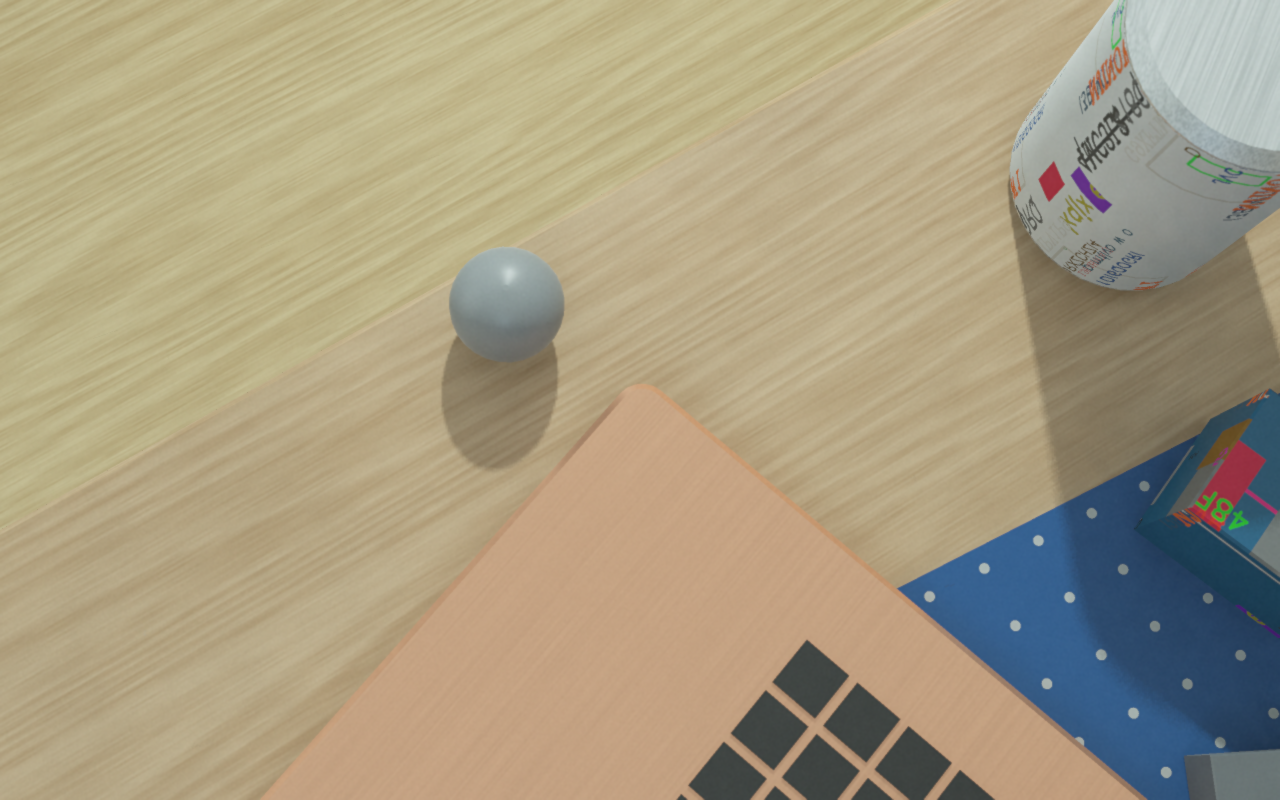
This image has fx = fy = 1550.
Input: how far away is point <396, 419> from the ball @ <506, 304>
Output: ~0.055 m
Input: distance camera point <635, 520>
Output: ~0.457 m
Input: How far off is point <363, 369> from whoever took this picture?
Output: ~0.476 m
Input: Please report the distance between the lens and the ball @ <506, 304>.
Output: ~0.448 m
Input: Depth estimate for point <551, 635>, please.
Output: ~0.448 m
Input: How far is point <396, 419> from me, looking through this camera?
Output: ~0.473 m
Input: Along the viewing direction, how far away is point <94, 307>?
Output: ~1.258 m
Input: Is point <1116, 238> farther from the camera than point <244, 117>, or is it the other way around?
Output: point <244, 117>
